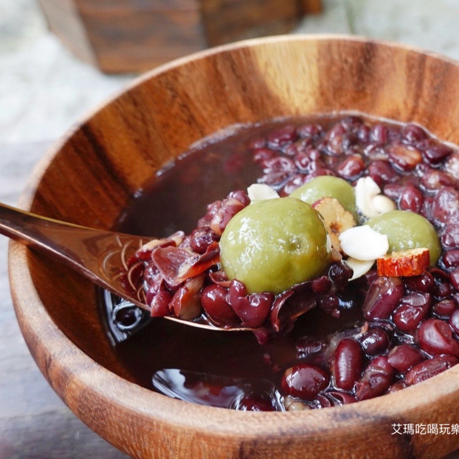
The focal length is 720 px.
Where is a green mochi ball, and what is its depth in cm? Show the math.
Pixel: (275, 245)
Opposite edges: (221, 257), (326, 232)
Apparent size = √((326 − 221)² + (257 − 232)²) = 108 px
Physical size ≈ 2.7 cm
Distance = focal length × physical size ÷ apparent size = 720 × 2.7 ÷ 108 = 18.0 cm
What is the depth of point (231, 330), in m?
0.184
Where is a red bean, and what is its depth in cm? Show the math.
Pixel: (429, 369)
Opposite edges: (404, 380), (456, 358)
Apparent size = √((456 − 404)² + (380 − 358)²) = 56 px
Physical size ≈ 1.3 cm
Distance = focal length × physical size ÷ apparent size = 720 × 1.3 ÷ 56 = 16.7 cm
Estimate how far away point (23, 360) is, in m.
0.191
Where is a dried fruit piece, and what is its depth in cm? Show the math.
Pixel: (404, 263)
Opposite edges: (377, 268), (430, 257)
Apparent size = √((430 − 377)² + (268 − 257)²) = 54 px
Physical size ≈ 1.4 cm
Distance = focal length × physical size ÷ apparent size = 720 × 1.4 ÷ 54 = 18.7 cm
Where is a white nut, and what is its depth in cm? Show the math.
Pixel: (363, 242)
Opposite edges: (339, 238), (387, 247)
Apparent size = √((387 − 339)² + (247 − 238)²) = 49 px
Physical size ≈ 1.3 cm
Distance = focal length × physical size ÷ apparent size = 720 × 1.3 ÷ 49 = 19.1 cm
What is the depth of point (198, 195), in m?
0.225
